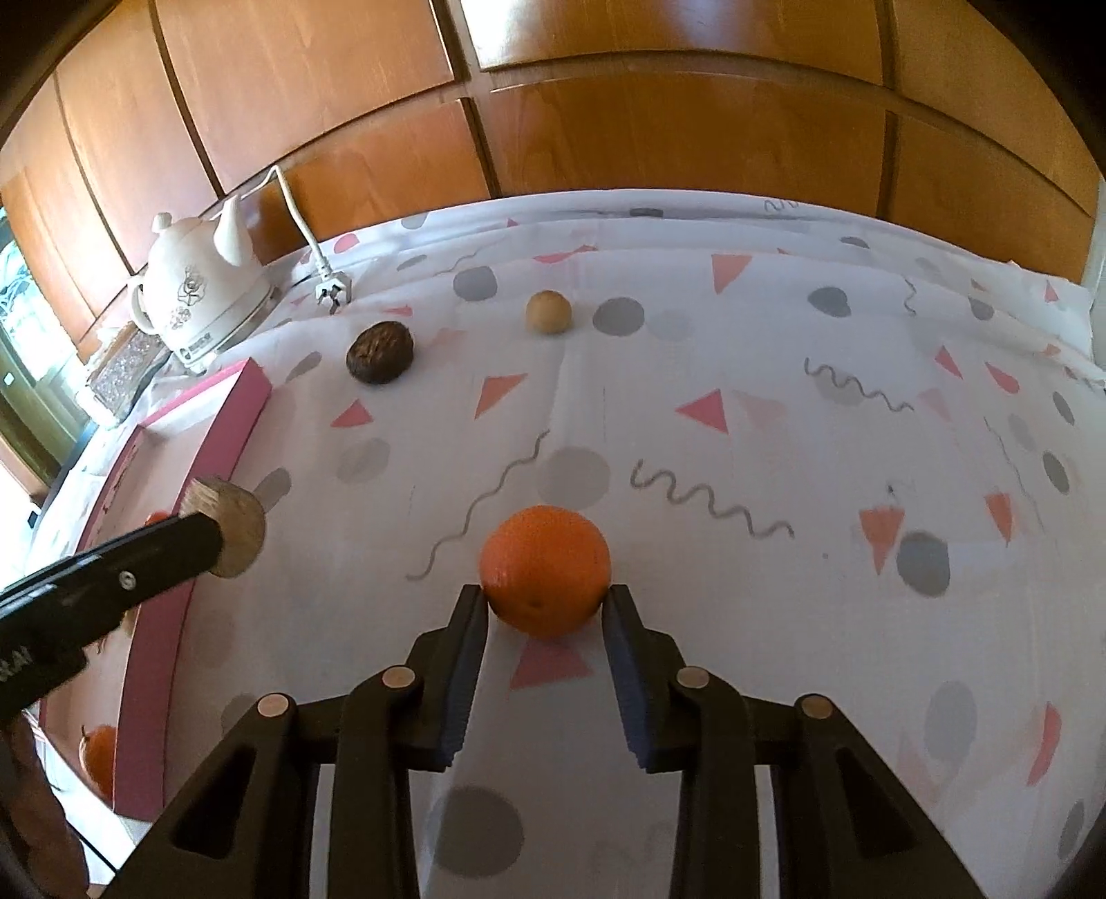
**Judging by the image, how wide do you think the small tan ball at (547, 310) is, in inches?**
Around 1.0 inches.

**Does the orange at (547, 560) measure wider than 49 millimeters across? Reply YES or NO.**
NO.

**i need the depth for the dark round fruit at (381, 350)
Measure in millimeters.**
Around 220 millimeters.

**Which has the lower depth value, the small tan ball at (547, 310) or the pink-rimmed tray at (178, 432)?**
The small tan ball.

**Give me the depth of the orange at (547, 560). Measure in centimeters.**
Around 11.1 centimeters.

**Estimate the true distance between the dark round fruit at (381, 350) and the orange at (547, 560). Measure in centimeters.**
Around 17.1 centimeters.

